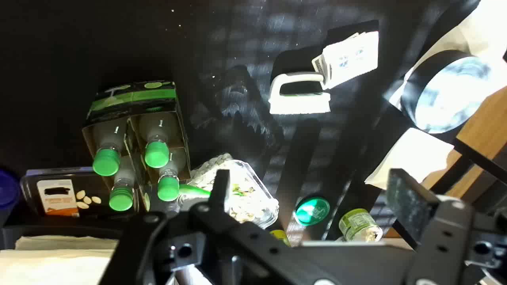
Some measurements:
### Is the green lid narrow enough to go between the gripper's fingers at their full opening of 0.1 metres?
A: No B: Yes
B

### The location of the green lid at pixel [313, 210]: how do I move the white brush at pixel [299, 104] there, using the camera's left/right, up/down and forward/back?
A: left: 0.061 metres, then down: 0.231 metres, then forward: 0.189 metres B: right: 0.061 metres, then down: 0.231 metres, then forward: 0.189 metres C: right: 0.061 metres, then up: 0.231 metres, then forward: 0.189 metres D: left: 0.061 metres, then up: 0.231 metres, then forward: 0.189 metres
B

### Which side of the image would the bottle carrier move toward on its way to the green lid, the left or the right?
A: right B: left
A

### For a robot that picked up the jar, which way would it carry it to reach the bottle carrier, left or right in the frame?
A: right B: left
B

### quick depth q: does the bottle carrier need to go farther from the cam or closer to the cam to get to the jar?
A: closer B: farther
B

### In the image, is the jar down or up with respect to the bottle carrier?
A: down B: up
A

